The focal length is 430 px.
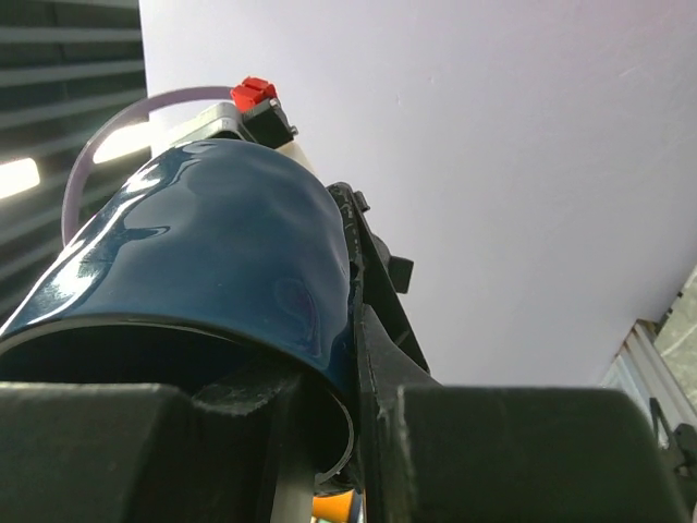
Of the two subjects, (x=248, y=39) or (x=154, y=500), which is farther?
(x=248, y=39)

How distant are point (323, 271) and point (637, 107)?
1.990 ft

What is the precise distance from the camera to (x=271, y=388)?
3.01 inches

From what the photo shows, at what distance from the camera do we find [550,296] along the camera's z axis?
0.702 m

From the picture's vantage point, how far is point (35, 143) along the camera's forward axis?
1.869 metres

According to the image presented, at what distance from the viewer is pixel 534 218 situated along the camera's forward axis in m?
0.650

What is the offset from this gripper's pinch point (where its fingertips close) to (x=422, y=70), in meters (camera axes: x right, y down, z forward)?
(0.096, -0.280, 0.442)

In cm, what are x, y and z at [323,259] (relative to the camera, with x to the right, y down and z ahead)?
(-1.0, 0.0, 12.9)

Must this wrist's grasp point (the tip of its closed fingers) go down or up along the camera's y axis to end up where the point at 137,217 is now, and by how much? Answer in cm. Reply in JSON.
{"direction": "up", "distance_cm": 2.9}

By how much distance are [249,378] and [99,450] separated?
52mm

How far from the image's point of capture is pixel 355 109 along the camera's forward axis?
24.95 inches

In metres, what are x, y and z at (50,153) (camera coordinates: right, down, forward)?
(-1.409, -0.488, 1.948)

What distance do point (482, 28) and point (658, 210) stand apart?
357 millimetres

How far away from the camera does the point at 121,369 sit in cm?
13.5

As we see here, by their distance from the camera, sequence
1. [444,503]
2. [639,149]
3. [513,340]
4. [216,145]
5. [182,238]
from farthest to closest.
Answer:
1. [513,340]
2. [639,149]
3. [216,145]
4. [182,238]
5. [444,503]

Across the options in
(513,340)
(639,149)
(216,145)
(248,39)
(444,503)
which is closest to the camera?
(444,503)

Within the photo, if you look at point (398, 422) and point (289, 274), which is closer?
point (398, 422)

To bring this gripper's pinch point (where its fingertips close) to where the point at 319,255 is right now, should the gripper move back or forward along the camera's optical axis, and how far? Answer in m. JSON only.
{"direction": "back", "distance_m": 0.021}

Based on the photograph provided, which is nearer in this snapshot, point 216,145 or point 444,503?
point 444,503

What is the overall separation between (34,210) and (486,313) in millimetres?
2100

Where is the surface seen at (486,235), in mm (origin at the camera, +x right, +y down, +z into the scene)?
(205, -37, 677)

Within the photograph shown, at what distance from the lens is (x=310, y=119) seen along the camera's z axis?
2.147ft

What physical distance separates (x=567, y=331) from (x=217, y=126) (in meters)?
0.696

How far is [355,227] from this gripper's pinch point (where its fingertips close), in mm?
54

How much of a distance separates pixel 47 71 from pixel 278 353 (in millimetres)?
2354

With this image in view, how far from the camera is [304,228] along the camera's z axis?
0.427 feet

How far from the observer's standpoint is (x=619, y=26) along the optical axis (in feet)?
1.713
